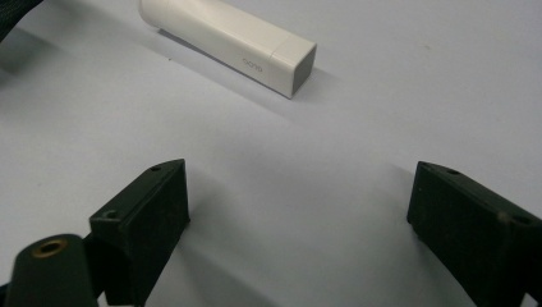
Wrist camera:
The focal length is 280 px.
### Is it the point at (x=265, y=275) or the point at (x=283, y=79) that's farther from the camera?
The point at (x=283, y=79) is farther.

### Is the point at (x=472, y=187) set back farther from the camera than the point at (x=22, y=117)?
no

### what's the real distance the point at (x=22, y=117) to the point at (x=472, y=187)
I'd say 6.8 in.

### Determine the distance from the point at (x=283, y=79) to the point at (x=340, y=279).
roughly 3.1 in

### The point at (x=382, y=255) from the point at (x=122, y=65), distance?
Around 5.7 in, point to point.

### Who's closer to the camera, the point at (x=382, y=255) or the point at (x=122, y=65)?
The point at (x=382, y=255) is nearer.

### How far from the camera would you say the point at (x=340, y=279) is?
The camera is 3.6 in from the point at (x=340, y=279).

